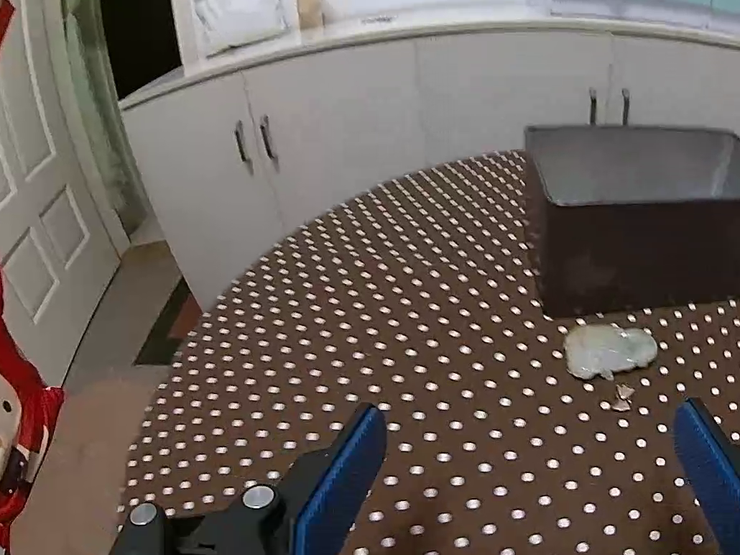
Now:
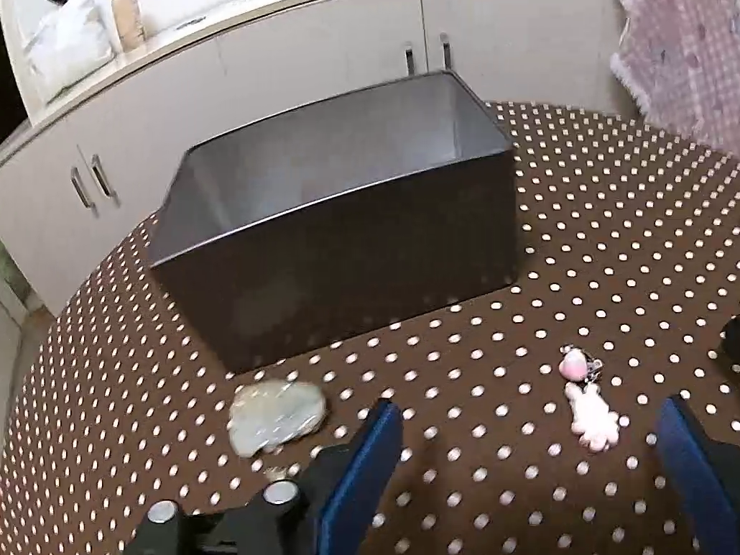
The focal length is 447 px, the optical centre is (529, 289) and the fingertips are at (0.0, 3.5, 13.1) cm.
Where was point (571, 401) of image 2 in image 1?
out of view
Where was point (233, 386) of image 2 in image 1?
[554, 325]
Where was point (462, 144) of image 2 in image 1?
[730, 189]
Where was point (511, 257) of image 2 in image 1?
out of view
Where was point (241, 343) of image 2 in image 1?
[563, 295]
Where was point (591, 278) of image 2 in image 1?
out of view
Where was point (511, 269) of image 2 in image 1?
out of view
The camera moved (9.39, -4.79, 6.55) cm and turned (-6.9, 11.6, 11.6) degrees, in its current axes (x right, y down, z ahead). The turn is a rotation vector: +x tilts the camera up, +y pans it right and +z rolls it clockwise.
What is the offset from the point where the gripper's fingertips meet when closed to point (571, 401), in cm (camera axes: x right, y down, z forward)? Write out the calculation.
Same point in image 1: out of view, so can't triangulate
Depth by eye ≈ 15.7 cm
Right of the camera = (x - centre x) · depth / focal length = (571 - 529) · 15.7 / 447 = 1.5 cm
Down from the camera = (y - centre y) · depth / focal length = (401 - 289) · 15.7 / 447 = 3.9 cm
From the fingertips = (right, down, depth) - fingertips = (1.5, 3.9, 15.7) - (0.0, 3.5, 13.1) = (1.5, 0.4, 2.6) cm
Would the fingertips close on that exact spot? no
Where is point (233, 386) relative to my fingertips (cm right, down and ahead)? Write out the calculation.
Same point in image 1: (554, 325)
Lens distortion: too large to triangulate
Depth by eye ≈ 15.5 cm
Right of the camera ≈ -12.5 cm
Down from the camera ≈ 4.1 cm
From the fingertips = (right, down, depth) - fingertips = (-12.5, 4.1, 15.5) - (0.0, 3.5, 13.1) = (-12.5, 0.6, 2.4) cm
Would the fingertips close on that exact spot? no
